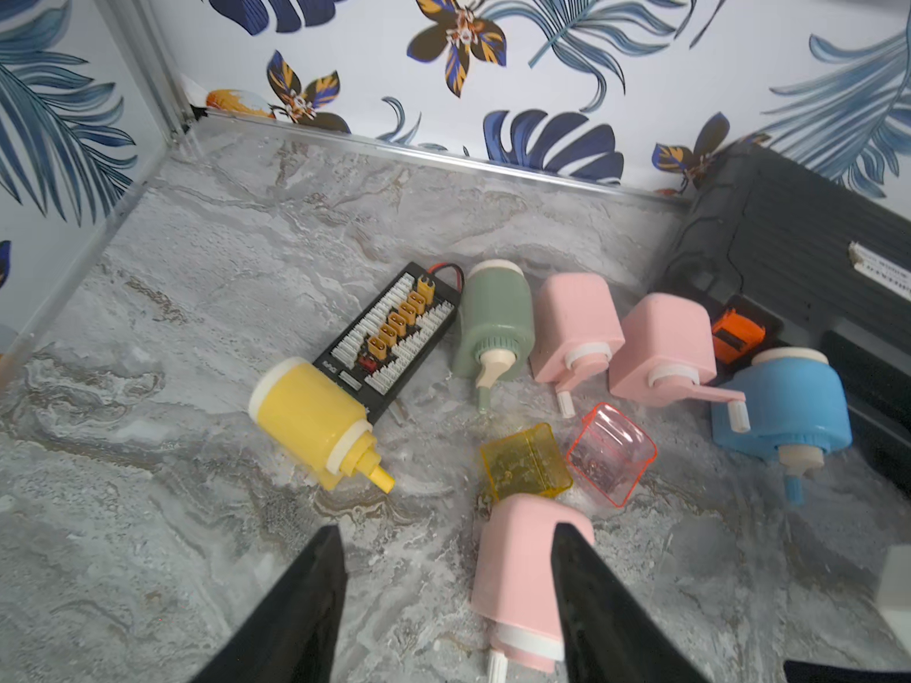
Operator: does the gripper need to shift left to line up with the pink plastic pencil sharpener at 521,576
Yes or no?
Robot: no
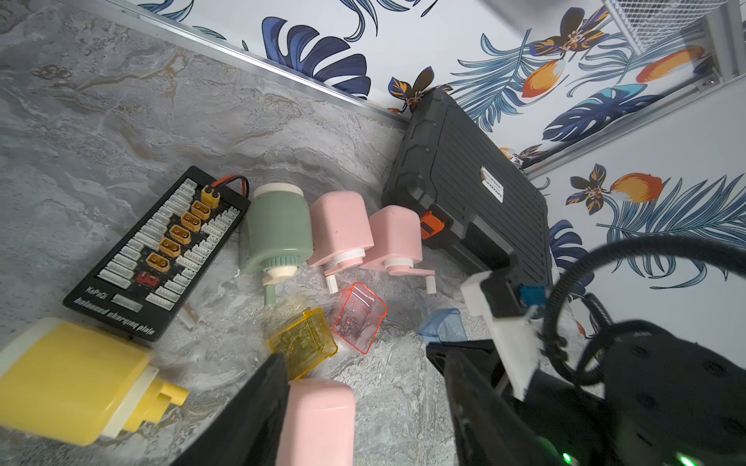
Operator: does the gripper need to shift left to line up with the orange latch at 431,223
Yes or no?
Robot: no
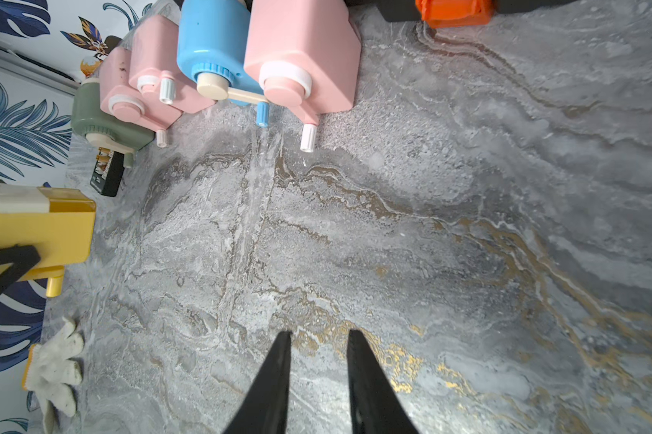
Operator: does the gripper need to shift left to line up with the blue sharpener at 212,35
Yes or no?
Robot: yes
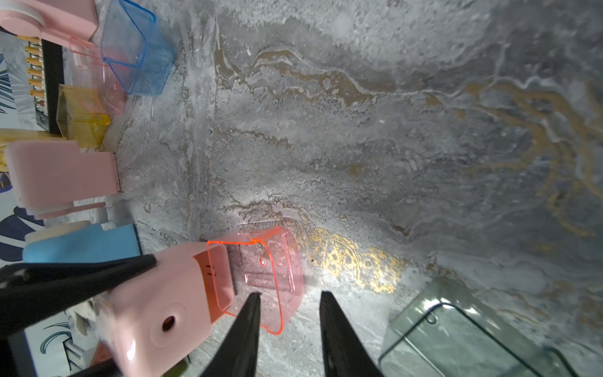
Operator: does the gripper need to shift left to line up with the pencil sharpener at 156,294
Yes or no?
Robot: yes
